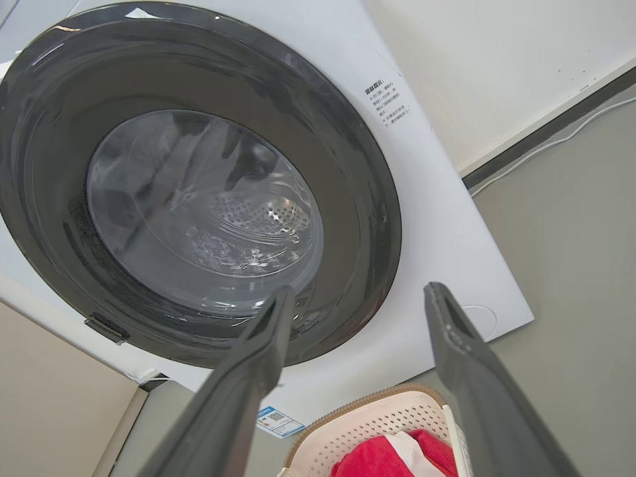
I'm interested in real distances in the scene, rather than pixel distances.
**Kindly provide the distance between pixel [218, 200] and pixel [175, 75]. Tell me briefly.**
Best guess: 16.5 cm.

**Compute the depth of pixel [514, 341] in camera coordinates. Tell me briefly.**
Maybe 51.6 cm.

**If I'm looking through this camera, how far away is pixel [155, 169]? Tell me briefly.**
Around 40.9 cm.

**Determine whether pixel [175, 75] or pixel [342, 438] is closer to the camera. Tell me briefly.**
Pixel [175, 75] is closer to the camera.

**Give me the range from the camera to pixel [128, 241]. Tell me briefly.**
47.0 cm or so.

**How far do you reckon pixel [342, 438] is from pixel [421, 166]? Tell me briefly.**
It's about 44.6 cm.

